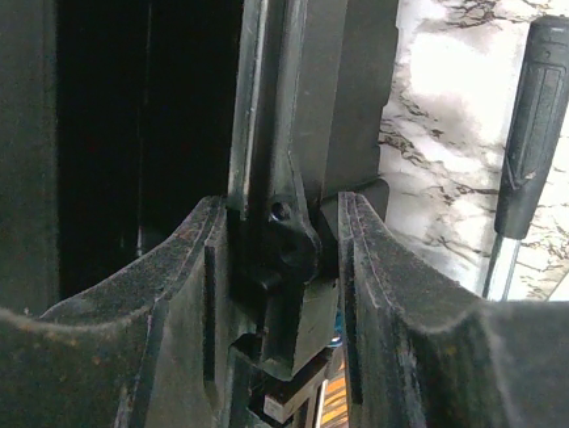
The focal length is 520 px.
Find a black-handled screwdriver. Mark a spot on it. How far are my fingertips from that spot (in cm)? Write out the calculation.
Where the fingertips would meet: at (289, 207), depth ≈ 14.9 cm
Black-handled screwdriver: at (539, 131), depth ≈ 18.1 cm
Ahead = object depth − fingertip depth = 18.1 − 14.9 = 3.2 cm
Right of the fingertips ≈ 8.7 cm
Down from the fingertips ≈ -2.2 cm
Distance = √(ahead² + right² + down²) = √(3.2² + 8.7² + (-2.2)²) = 9.5 cm
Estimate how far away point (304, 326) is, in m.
0.130
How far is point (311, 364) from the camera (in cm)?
14.6
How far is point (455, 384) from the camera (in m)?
0.034
